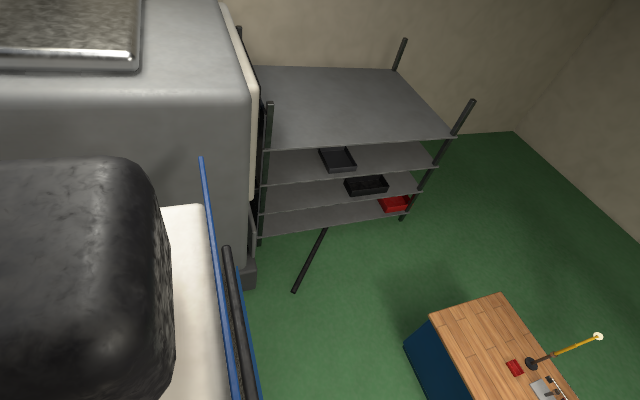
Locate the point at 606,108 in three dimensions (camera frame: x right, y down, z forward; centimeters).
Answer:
(530.7, -169.5, 579.0)

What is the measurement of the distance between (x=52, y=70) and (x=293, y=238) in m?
3.07

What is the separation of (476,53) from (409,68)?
4.220 ft

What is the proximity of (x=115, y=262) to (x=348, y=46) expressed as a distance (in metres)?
4.58

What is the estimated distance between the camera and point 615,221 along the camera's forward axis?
5.87 m

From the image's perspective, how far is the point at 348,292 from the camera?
152.42 inches

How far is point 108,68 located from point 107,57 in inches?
2.32

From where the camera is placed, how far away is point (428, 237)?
472.9 centimetres

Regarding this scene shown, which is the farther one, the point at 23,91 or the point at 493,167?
the point at 493,167

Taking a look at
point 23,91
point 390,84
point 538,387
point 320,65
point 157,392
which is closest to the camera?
point 157,392

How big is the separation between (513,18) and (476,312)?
481.9 centimetres

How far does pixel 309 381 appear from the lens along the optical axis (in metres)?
3.14

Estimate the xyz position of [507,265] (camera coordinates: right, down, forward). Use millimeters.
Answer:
(2794, 976, 4657)

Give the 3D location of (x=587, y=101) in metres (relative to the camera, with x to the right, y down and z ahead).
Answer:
(5.180, -1.907, 6.052)

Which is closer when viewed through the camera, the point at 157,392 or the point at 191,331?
the point at 157,392

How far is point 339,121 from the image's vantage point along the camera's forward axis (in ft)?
11.10

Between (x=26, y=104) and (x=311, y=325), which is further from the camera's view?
(x=311, y=325)

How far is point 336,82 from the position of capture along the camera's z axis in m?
3.96

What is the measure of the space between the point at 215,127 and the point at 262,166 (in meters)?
1.11

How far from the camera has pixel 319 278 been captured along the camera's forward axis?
3.92 m

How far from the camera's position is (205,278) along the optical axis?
1.36 m

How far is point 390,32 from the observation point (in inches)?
179.79

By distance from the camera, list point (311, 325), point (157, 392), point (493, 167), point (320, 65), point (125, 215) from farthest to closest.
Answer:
point (493, 167), point (320, 65), point (311, 325), point (157, 392), point (125, 215)
